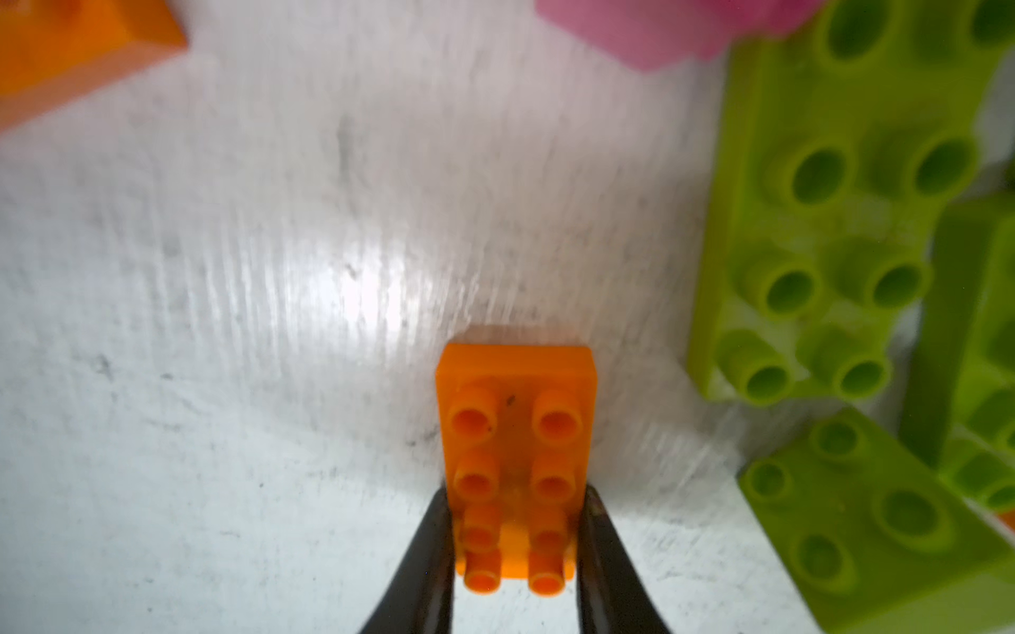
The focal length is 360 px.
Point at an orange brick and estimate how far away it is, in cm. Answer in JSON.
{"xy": [516, 394], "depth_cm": 7.3}
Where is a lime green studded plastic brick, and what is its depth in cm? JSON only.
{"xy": [896, 562], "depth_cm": 6.4}
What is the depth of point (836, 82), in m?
0.051
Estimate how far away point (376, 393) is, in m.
0.086
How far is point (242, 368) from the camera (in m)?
0.083
